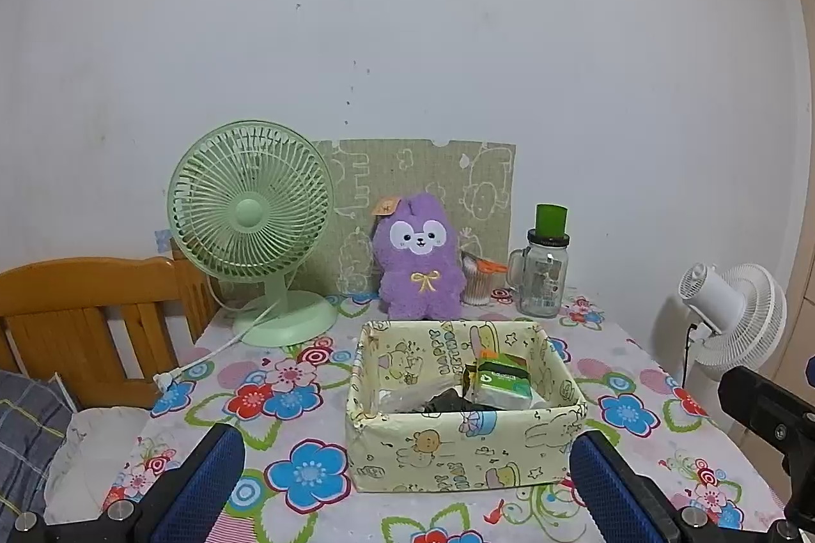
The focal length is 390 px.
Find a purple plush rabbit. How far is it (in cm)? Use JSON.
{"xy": [418, 259], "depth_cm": 60.5}
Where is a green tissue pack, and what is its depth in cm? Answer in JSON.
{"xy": [501, 380], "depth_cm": 35.1}
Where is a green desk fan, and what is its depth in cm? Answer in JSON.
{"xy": [254, 223], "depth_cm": 44.0}
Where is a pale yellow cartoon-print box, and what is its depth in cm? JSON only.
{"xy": [465, 457], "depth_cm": 29.9}
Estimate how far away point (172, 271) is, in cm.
63.2
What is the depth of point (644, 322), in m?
0.847
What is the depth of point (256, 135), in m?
0.409
